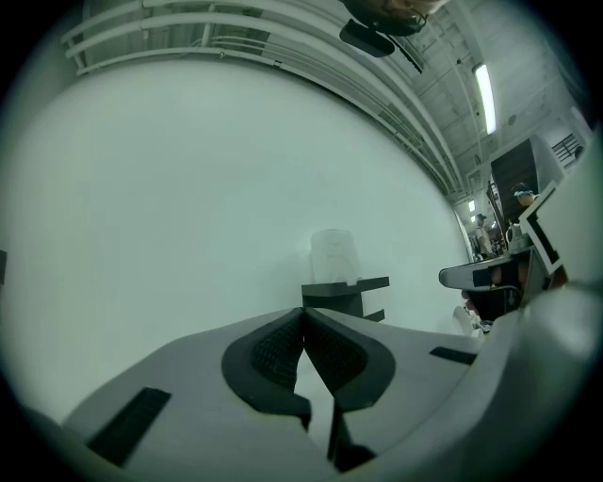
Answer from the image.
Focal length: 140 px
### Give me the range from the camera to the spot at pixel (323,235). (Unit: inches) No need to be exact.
The camera is 10 inches from the spot at pixel (323,235).

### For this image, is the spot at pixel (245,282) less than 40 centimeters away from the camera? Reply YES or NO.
YES.

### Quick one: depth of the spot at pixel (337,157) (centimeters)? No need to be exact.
Close to 52 centimeters.

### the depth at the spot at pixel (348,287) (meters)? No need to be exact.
Roughly 0.23 meters.

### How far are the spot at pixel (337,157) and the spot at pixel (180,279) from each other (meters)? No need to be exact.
Somewhere around 0.62 meters.

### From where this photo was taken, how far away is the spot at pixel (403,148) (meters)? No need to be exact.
It's roughly 1.49 meters from the lens.

